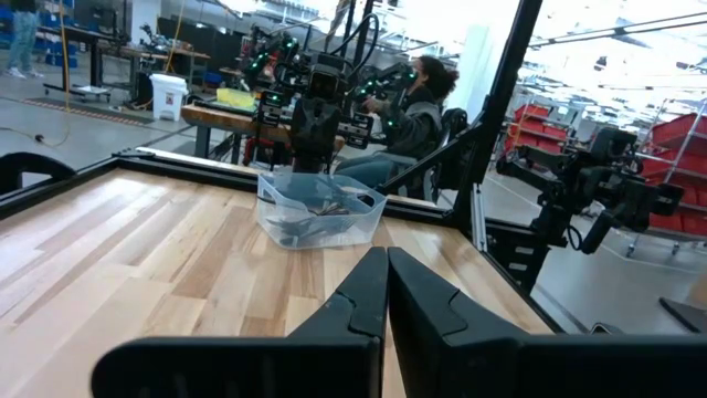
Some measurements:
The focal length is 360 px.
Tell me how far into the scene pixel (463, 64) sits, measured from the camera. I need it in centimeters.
Looks like 479.8 cm.

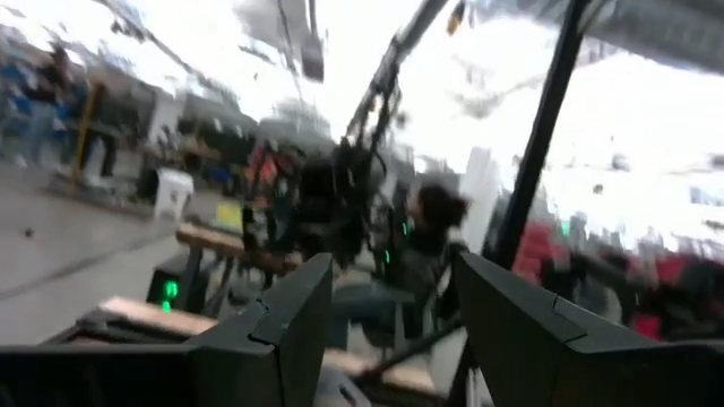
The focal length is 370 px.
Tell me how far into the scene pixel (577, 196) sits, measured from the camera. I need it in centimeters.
Looks like 406.3 cm.

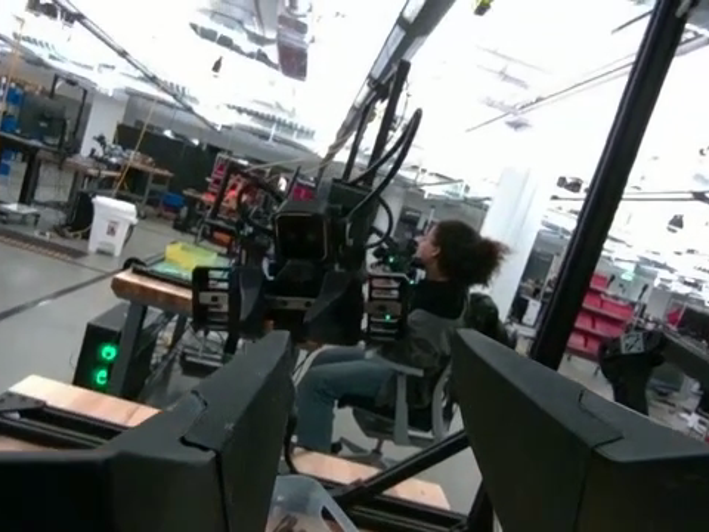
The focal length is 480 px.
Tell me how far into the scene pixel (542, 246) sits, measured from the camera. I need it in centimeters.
Looks like 513.0 cm.

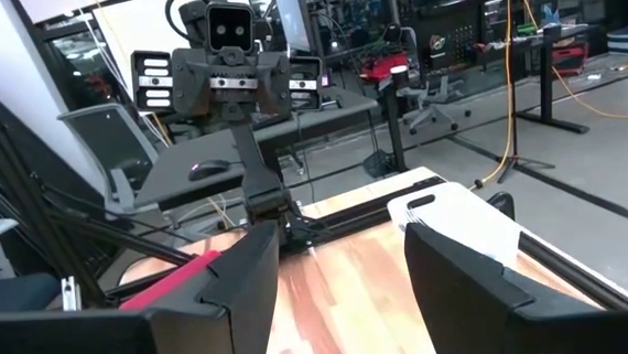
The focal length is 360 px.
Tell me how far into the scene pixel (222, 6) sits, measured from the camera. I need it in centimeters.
Looks like 35.2 cm.

